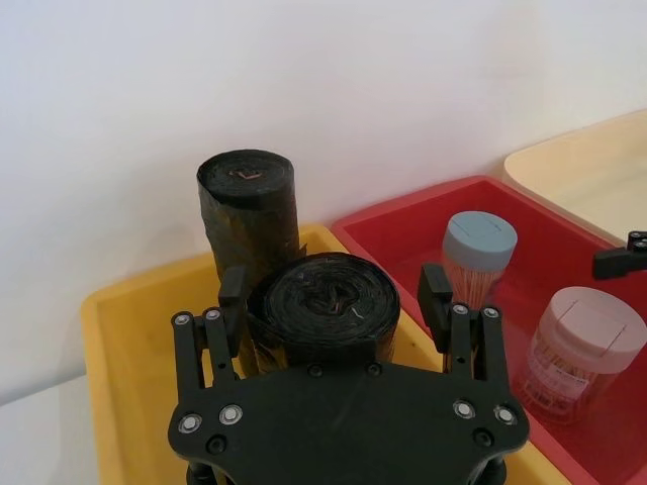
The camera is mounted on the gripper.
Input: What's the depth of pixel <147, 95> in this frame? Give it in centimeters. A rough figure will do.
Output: 22
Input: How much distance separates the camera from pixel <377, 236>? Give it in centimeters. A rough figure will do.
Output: 35
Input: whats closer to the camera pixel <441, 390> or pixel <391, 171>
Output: pixel <441, 390>
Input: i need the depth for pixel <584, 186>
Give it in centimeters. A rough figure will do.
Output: 50
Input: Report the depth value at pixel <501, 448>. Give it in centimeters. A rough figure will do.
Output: 9
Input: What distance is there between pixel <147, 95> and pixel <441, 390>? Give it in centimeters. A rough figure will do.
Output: 22
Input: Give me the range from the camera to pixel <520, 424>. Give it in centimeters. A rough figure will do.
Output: 10
